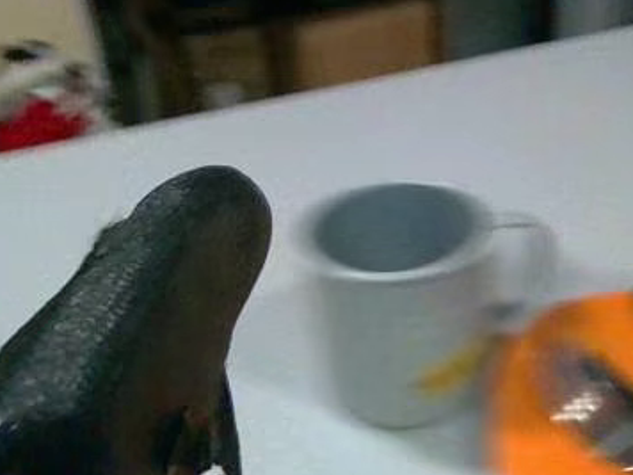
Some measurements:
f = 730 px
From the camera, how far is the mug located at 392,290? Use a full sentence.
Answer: Looking through the camera, the mug located at 392,290 is about 28.2 cm away.
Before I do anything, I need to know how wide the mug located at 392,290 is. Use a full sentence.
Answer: The mug located at 392,290 is roughly 10.1 cm across.
